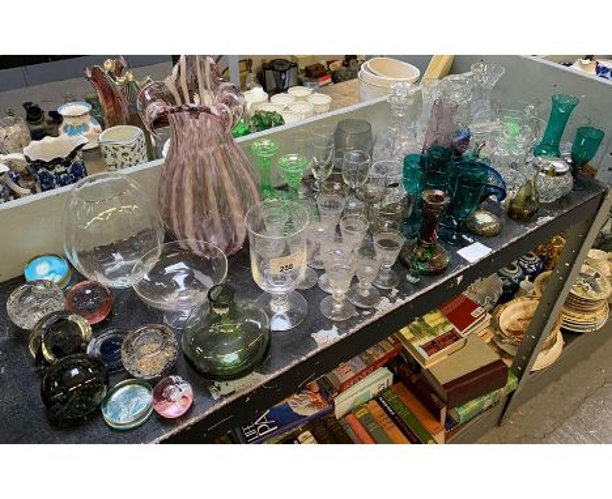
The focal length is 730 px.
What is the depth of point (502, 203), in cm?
132.5
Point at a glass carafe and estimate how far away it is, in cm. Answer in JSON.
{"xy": [226, 336], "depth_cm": 102.7}
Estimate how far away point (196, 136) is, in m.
1.097
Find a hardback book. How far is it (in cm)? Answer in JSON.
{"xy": [287, 414], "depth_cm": 138.9}
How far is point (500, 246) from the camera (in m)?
1.228
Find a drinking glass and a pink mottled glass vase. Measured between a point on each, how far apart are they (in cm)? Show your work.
Drinking glass: pixel (279, 259), depth ~ 108.2 cm
Pink mottled glass vase: pixel (202, 156), depth ~ 111.2 cm
Gap across the image ~ 19.7 cm
Depth gap = 111.2 - 108.2 = 3.0 cm
Straight-line distance = sqrt(gap across the image**2 + depth gap**2) = sqrt(19.7**2 + 3.0**2) = 19.9 cm
